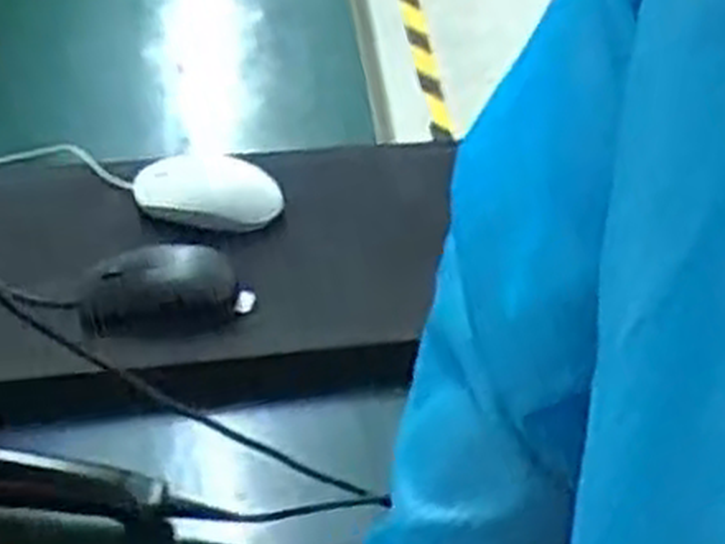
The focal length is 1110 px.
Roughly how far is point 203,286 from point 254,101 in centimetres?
38.1

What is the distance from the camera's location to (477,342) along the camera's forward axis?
1.379 ft

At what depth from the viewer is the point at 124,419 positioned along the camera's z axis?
30.34 inches

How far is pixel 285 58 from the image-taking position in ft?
3.73

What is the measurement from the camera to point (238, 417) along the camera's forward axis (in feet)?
2.55

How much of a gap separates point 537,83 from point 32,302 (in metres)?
0.52

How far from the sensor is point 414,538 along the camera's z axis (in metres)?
0.42

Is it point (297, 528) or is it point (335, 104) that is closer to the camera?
point (297, 528)

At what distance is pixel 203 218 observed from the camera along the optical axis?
2.737ft

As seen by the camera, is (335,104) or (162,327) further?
(335,104)

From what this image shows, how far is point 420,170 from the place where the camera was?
900 millimetres

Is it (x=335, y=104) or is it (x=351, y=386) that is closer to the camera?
(x=351, y=386)

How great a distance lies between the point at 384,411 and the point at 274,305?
11.0 cm

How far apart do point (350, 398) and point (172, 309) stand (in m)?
0.14

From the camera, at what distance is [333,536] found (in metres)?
0.71

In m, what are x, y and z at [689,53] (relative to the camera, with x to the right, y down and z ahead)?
(0.076, -0.050, 0.258)

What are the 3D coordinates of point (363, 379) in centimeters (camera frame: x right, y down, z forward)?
(0.1, 7.7, 79.2)

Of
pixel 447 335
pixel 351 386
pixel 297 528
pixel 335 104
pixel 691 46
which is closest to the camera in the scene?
pixel 691 46

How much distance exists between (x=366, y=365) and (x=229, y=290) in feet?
0.36

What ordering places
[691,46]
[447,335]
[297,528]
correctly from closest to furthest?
[691,46] → [447,335] → [297,528]

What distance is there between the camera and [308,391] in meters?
0.79

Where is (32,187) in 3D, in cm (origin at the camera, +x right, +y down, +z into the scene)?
(-24.9, -6.3, 86.8)

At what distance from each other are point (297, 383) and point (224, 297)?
0.258 ft
